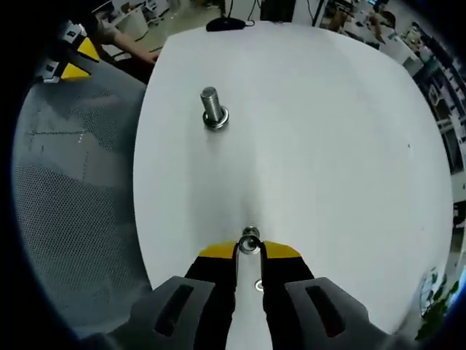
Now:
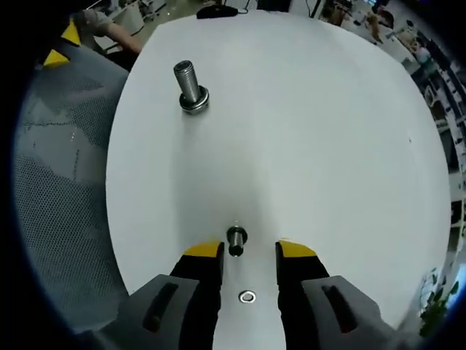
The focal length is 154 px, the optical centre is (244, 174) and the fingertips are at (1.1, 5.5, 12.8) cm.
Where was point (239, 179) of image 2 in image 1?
[253, 187]
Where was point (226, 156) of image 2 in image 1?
[244, 168]
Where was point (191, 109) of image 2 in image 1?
[214, 126]
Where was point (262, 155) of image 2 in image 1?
[273, 167]
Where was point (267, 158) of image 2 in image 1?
[277, 169]
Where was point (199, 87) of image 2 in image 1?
[221, 108]
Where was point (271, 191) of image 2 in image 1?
[279, 197]
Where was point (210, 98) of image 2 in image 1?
[230, 117]
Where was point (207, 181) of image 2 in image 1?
[227, 189]
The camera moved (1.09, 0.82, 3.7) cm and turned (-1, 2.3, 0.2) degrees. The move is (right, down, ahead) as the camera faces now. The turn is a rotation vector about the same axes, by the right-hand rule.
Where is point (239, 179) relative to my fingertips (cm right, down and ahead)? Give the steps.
Same point in image 1: (253, 187)
Lens distortion: small
With the camera's turn undone = (253, 187) rotated by (1, -2.3, -0.2) degrees = (247, 184)
Disparity in x = 247 - 239 = 8 px, too small to triangulate
Depth by eye: about 16.3 cm
Right of the camera = (x - centre x) * depth / focal length = (239 - 244) * 16.3 / 154 = -0.5 cm
Down from the camera = (y - centre y) * depth / focal length = (179 - 174) * 16.3 / 154 = 0.5 cm
From the fingertips = (right, down, depth) - fingertips = (-0.5, 0.5, 16.3) - (1.1, 5.5, 12.8) = (-1.6, -5.0, 3.5) cm
Would closing now pinch that exact spot? no
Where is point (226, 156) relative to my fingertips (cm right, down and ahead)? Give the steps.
Same point in image 1: (244, 168)
Lens distortion: small
With the camera's turn undone = (244, 168) rotated by (1, -2.3, -0.2) degrees = (238, 165)
Disparity in x = 238 - 226 = 12 px
Pixels from centre = 238 - 244 = -6 px
Depth = (focal length * move right - pixels from centre * move ahead) / disparity = (154 * 1.09 - (-6) * 3.7) / 12 = (167.86 - (-22.2)) / 12 = 190.06 / 12 = 15.8 cm
Right of the camera = (x - centre x) * depth / focal length = (226 - 244) * 15.8 / 154 = -1.8 cm
Down from the camera = (y - centre y) * depth / focal length = (156 - 174) * 15.8 / 154 = -1.8 cm
From the fingertips = (right, down, depth) - fingertips = (-1.8, -1.8, 15.8) - (1.1, 5.5, 12.8) = (-2.9, -7.3, 3.0) cm
Would closing now pinch that exact spot? no
